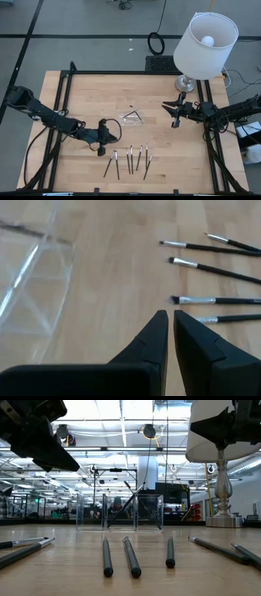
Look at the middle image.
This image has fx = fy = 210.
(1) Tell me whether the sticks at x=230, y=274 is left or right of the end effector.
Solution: Right
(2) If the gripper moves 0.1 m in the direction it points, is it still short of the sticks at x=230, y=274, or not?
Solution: Yes
